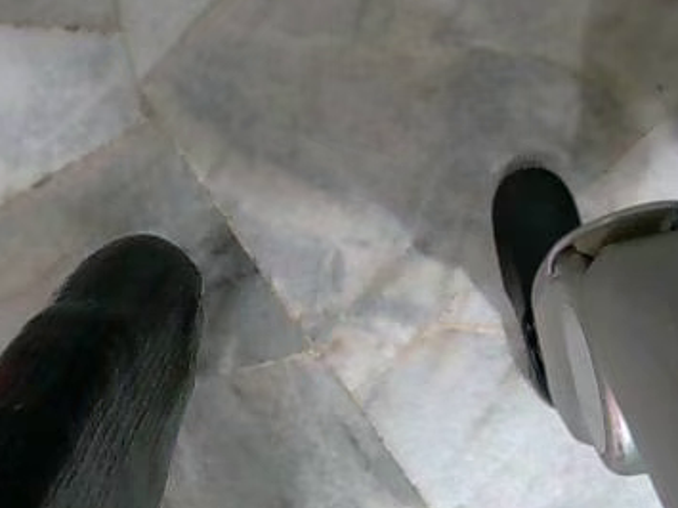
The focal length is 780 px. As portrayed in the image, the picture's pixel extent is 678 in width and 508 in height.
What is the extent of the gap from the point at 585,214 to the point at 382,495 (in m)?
0.30

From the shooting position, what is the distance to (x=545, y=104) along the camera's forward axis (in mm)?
611

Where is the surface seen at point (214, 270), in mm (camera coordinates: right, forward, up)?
(-106, 688, -14)

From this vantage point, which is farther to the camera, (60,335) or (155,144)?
(155,144)

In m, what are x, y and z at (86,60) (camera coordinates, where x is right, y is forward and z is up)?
(-0.215, 0.682, 0.167)

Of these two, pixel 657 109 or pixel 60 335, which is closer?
pixel 60 335

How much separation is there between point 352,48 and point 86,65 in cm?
23.2

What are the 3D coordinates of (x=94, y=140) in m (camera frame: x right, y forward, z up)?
(-0.211, 0.692, 0.099)

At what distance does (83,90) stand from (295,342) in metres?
0.28

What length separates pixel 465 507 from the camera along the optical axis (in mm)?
672

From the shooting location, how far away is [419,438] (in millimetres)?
671

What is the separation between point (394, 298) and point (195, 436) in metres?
0.22

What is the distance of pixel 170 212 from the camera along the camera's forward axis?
688 mm

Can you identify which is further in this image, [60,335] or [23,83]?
[23,83]

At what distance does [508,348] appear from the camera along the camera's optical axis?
0.64 metres

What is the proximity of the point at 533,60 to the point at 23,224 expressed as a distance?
0.47 meters

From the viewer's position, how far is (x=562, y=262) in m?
0.46

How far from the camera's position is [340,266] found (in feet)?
2.18

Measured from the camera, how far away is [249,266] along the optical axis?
68.1cm

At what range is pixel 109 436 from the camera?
7.3 centimetres

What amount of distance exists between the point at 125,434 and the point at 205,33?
2.036ft
